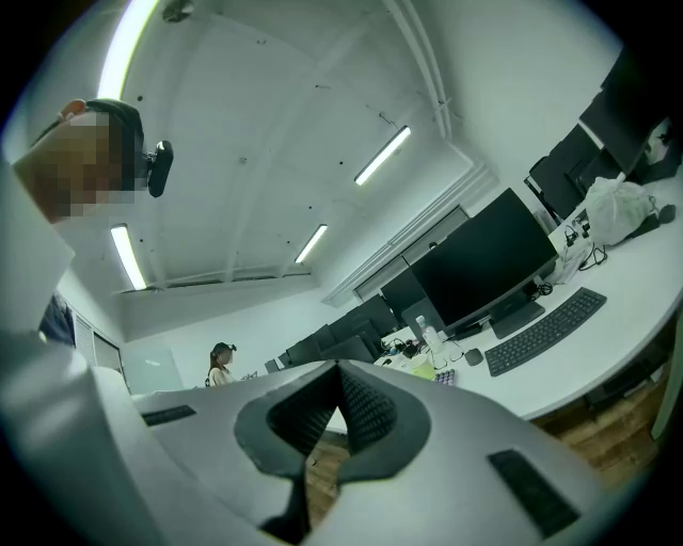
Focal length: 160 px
1. Depth of the calculator near (447, 376) from the viewer?
[A] 0.80 metres [B] 0.44 metres
[B] 0.44 metres
2. distance from camera to the spot at (487, 235)?
[A] 0.46 metres [B] 0.25 metres
[A] 0.46 metres
3. How far away from the viewer does the spot at (332, 314) sit?
[A] 2.43 metres [B] 4.64 metres [C] 1.27 metres
[B] 4.64 metres
4. Determine whether the spot at (370, 295) is positioned at a distance of less than 7.5 metres from the camera.
[A] No [B] Yes
[B] Yes
5. Range to the spot at (222, 190)?
[A] 3.64 metres [B] 0.90 metres [C] 7.34 metres [D] 1.81 metres
[D] 1.81 metres
6. distance from camera to the spot at (483, 256)?
[A] 0.48 metres [B] 0.25 metres
[A] 0.48 metres
7. What's the z-distance of the spot at (335, 149) from the camera?
[A] 2.19 metres [B] 1.16 metres
[A] 2.19 metres
8. Camera-to-spot at (254, 342) range?
[A] 2.89 metres [B] 1.19 metres [C] 1.86 metres [D] 0.77 metres
[A] 2.89 metres
